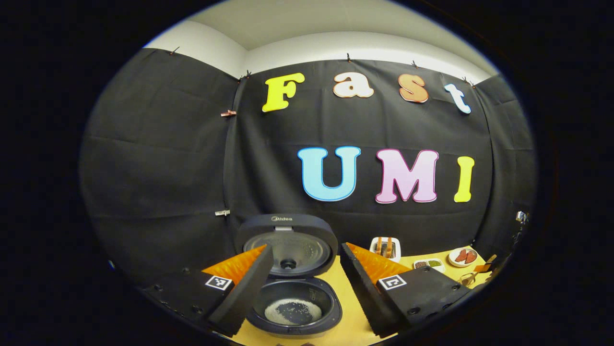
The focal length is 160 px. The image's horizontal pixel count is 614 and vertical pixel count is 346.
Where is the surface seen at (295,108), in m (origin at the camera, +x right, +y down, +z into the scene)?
(-0.074, -0.456, 0.835)

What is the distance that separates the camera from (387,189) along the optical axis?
0.69 metres

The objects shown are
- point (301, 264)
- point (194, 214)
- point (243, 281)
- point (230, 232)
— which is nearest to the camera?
point (243, 281)

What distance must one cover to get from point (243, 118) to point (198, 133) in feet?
1.13

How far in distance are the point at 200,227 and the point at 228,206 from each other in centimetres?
24.9

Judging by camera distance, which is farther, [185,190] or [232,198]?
[232,198]

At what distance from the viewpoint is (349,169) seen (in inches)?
29.53

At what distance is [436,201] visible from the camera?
58.7cm

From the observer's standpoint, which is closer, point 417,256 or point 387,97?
point 417,256

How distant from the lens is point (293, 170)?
836 millimetres

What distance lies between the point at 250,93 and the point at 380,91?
0.91 metres

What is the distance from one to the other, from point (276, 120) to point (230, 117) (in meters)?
0.38

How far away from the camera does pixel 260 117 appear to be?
2.978 feet

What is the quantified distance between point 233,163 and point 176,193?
0.45 metres

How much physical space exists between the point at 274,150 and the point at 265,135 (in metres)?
0.14

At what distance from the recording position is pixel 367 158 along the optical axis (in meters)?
0.73

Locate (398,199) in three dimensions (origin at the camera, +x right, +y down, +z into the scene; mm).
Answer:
(456, 134, 667)

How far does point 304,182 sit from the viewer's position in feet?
2.66

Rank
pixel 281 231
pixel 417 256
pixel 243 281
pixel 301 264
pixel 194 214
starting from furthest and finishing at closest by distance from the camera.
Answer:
pixel 194 214, pixel 417 256, pixel 301 264, pixel 281 231, pixel 243 281

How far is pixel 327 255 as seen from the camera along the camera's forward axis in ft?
1.07

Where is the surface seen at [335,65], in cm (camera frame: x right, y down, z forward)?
(18.5, -84.5, 76.4)

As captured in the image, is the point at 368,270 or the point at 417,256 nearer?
the point at 368,270

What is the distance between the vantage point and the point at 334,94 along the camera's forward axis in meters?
0.76
